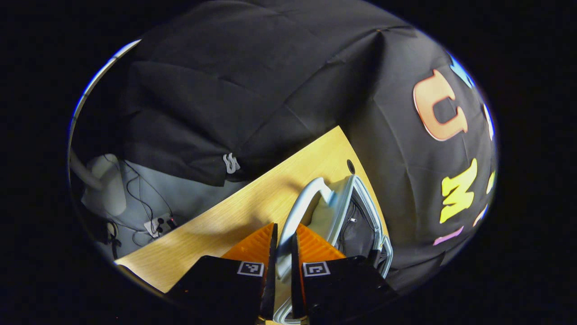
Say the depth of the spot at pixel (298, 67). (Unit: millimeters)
370 mm
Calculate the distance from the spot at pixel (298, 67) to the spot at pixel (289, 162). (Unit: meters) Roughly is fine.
0.38 m
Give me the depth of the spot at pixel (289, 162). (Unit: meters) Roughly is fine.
0.24 m
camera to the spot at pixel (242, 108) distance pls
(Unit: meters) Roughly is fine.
0.47 m
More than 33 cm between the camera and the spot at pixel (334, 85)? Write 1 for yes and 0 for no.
1
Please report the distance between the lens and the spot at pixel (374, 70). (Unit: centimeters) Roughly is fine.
33 cm
